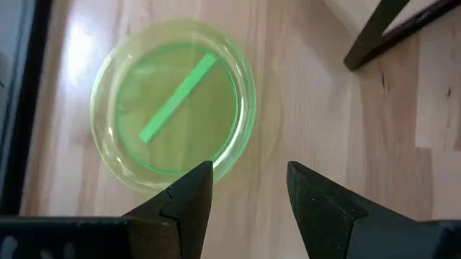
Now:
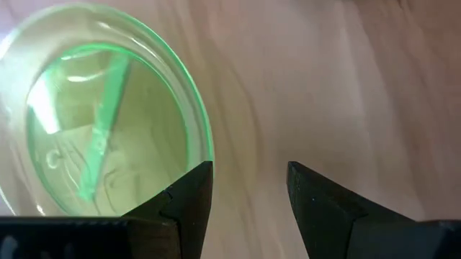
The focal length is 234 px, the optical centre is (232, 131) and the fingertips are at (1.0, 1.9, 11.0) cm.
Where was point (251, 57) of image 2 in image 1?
[292, 89]
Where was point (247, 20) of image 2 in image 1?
[297, 66]
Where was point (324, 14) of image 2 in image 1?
[340, 77]
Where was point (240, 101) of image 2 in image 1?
[276, 116]
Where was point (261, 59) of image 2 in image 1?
[298, 92]
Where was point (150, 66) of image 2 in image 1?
[227, 70]
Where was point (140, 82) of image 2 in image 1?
[216, 77]
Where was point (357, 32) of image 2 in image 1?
[356, 93]
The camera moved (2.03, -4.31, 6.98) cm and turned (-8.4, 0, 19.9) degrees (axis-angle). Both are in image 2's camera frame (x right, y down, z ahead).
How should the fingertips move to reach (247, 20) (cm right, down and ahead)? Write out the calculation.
In image 1: (297, 66)
Lens distortion: small
Corrected for the turn = (297, 66) rotated by (8.4, 0, -19.9) degrees = (267, 8)
Parallax in x = 267 − 247 = 20 px
Pixels from centre = 267 − 232 = 35 px
Depth = (focal length × move right − pixels from centre × move ahead) ÷ parallax = (234 × 2.03 − 35 × 6.98) ÷ 20 = (475.02 − 244.3) ÷ 20 = 230.72 ÷ 20 = 11.5 cm
Right of the camera = (x − centre x) × depth ÷ focal length = (247 − 232) × 11.5 ÷ 234 = 0.7 cm
Down from the camera = (y − centre y) × depth ÷ focal length = (20 − 131) × 11.5 ÷ 234 = -5.5 cm
Offset = (right, down, depth) − fingertips = (0.7, -5.5, 11.5) − (1.0, 1.9, 11.0) = (-0.3, -7.4, 0.5) cm
Between the fingers? no
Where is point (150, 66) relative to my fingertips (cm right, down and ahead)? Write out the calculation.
In image 1: (227, 70)
Lens distortion: small
Corrected for the turn = (227, 70) rotated by (8.4, 0, -19.9) degrees = (199, 38)
Parallax in x = 199 − 150 = 49 px
Pixels from centre = 199 − 232 = -33 px
Depth = (focal length × move right − pixels from centre × move ahead) ÷ parallax = (234 × 2.03 − (-33) × 6.98) ÷ 49 = (475.02 − (-230.34)) ÷ 49 = 705.36 ÷ 49 = 14.4 cm
Right of the camera = (x − centre x) × depth ÷ focal length = (150 − 232) × 14.4 ÷ 234 = -5.0 cm
Down from the camera = (y − centre y) × depth ÷ focal length = (66 − 131) × 14.4 ÷ 234 = -4.0 cm
Offset = (right, down, depth) − fingertips = (-5.0, -4.0, 14.4) − (1.0, 1.9, 11.0) = (-6.0, -5.9, 3.4) cm
Between the fingers? no
